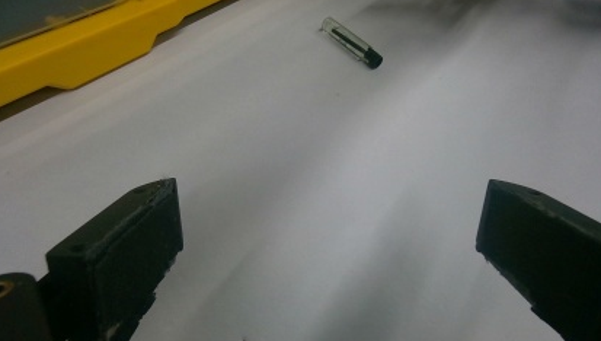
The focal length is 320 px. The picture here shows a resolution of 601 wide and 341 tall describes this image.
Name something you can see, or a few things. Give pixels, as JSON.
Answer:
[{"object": "small glass vial", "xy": [349, 41]}]

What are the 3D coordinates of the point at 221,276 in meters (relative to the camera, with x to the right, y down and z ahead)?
(-0.030, 0.041, 0.122)

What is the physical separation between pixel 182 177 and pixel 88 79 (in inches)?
3.37

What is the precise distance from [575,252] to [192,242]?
12.0cm

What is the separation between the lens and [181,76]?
0.184 meters

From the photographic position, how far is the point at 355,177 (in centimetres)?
15.5

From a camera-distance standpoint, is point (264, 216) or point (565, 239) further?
point (264, 216)

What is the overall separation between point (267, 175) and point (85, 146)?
3.47 inches

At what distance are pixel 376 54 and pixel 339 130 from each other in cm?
6.4

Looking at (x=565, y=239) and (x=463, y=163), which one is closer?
(x=565, y=239)

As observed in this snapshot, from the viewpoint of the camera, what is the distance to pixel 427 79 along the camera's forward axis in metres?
0.204

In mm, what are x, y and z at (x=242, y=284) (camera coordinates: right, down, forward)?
(-22, 44, 121)

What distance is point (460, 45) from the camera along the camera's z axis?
0.231 m

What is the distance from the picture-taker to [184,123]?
0.164 metres

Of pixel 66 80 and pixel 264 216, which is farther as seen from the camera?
pixel 66 80

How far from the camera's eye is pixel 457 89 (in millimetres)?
201

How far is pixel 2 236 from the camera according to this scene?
122 millimetres

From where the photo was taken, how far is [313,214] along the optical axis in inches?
5.55
